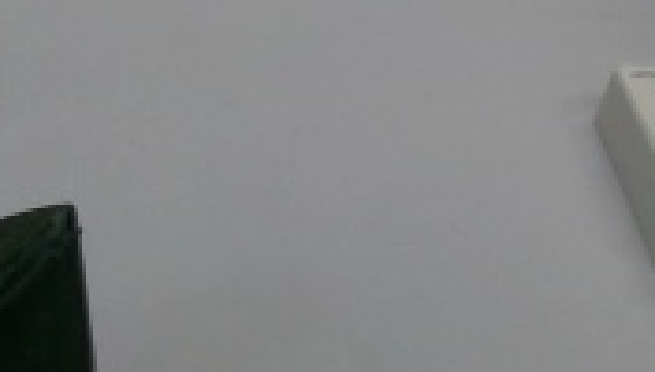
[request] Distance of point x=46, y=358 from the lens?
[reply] Around 7.9 cm
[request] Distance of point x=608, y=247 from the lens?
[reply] Around 25.3 cm
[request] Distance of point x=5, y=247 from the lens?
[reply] Around 7.9 cm
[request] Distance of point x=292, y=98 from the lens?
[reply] Around 30.2 cm
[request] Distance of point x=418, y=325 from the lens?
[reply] Around 22.4 cm
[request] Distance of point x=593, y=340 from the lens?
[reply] Around 22.3 cm
